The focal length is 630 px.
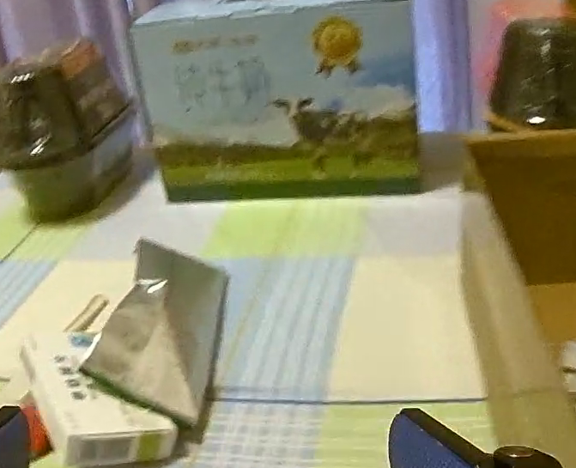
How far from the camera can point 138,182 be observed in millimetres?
725

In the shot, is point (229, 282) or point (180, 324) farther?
point (229, 282)

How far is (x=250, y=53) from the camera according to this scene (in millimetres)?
584

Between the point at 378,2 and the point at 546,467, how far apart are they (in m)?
0.52

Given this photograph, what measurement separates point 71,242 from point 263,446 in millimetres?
342

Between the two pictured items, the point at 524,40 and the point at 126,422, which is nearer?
the point at 126,422

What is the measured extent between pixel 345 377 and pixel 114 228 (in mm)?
320

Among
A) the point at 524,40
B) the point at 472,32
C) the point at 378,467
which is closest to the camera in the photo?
the point at 378,467

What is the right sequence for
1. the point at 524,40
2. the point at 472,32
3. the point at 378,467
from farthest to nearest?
the point at 472,32, the point at 524,40, the point at 378,467

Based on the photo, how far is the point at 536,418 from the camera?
9.81 inches

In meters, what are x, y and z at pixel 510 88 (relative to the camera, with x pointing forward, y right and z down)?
(0.543, 0.201, -0.131)

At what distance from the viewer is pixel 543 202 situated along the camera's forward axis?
0.45 m

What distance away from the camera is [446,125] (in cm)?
150.2

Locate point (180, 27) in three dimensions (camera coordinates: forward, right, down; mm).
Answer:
(579, -97, -196)

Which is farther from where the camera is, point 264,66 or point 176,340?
point 264,66

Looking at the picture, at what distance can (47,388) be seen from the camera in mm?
366

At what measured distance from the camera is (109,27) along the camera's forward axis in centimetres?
148.0

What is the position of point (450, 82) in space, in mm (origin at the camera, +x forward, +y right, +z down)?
(1456, 387, -355)

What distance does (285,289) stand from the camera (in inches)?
20.58

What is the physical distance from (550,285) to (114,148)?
47.4 centimetres

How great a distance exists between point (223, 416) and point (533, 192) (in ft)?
0.88

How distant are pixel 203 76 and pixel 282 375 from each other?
30.7cm

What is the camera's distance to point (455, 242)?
1.824ft
